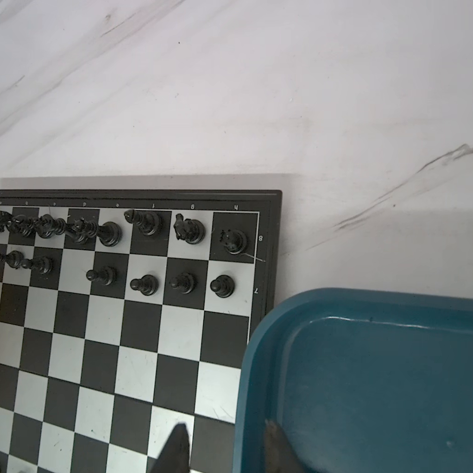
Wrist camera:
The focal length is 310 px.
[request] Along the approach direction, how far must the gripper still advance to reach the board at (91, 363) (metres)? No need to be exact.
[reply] 0.14
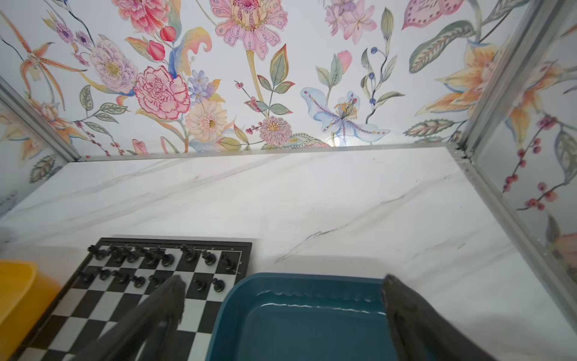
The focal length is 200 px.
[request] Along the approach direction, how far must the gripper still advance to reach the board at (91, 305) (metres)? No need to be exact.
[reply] 0.13
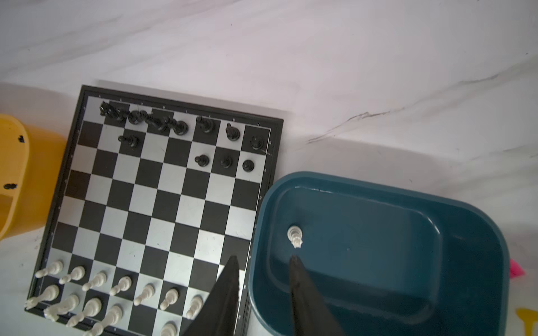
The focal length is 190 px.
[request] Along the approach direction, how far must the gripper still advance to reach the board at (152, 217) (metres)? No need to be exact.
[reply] 0.14
